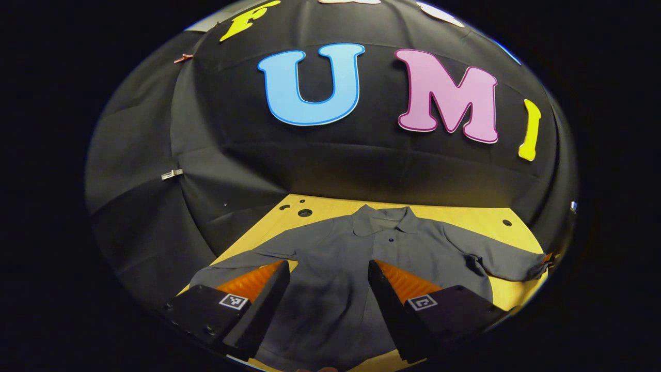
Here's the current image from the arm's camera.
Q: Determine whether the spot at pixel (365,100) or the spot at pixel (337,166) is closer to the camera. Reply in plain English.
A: When the spot at pixel (365,100) and the spot at pixel (337,166) are compared by distance to the camera, the closer is the spot at pixel (365,100).
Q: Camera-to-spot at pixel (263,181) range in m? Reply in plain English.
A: The camera depth at the spot at pixel (263,181) is 0.684 m.
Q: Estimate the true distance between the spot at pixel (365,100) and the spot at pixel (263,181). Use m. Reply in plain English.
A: distance from the spot at pixel (365,100) to the spot at pixel (263,181) is roughly 0.545 m
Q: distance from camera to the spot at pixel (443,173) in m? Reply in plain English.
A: Measured from the camera, the spot at pixel (443,173) is 0.445 m away.
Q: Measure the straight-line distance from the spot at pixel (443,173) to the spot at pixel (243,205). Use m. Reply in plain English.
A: The spot at pixel (443,173) and the spot at pixel (243,205) sit about 0.837 m from each other.
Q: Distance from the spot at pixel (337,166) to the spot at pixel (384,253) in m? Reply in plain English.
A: The Euclidean distance from the spot at pixel (384,253) to the spot at pixel (337,166) measures 0.340 m.
